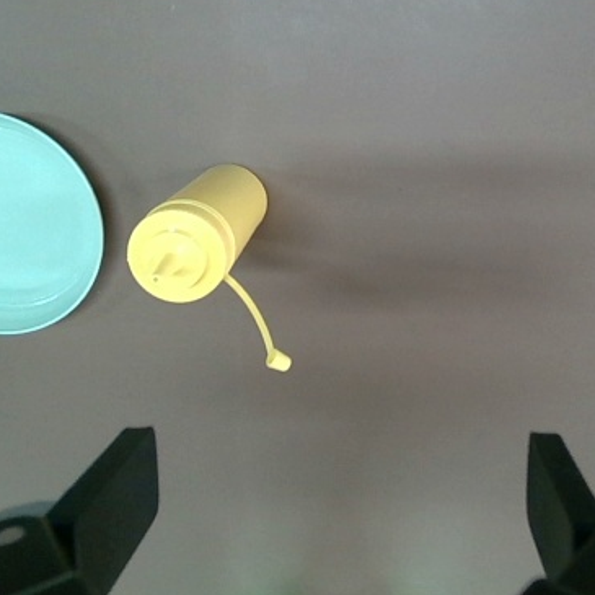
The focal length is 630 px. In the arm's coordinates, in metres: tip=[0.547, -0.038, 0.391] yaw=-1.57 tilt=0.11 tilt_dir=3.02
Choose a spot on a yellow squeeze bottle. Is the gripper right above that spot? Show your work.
Yellow squeeze bottle: at (185, 246)
Where the gripper would land: (379, 186)
Gap right in the image ≈ -0.114 m
Gap up in the image ≈ -0.006 m
Image right, in the arm's axes = (cos(yaw), sin(yaw)) = (cos(-1.57), sin(-1.57)) = (0.001, -1.000)
Image up, in the arm's axes = (-sin(yaw), cos(yaw)) = (1.000, 0.001)
Move = gap right · image right + gap up · image up = -0.114 · (0.001, -1.000) + (-0.006) · (1.000, 0.001) = (-0.006, 0.114) m
Target = tip + move = (0.547, -0.038) + (-0.006, 0.114) = (0.541, 0.076) m
Distance to move = √((-0.006)² + 0.114²) = 0.114 m
Lined up (within 0.02 m)? 0.114 ≥ 0.02, so no
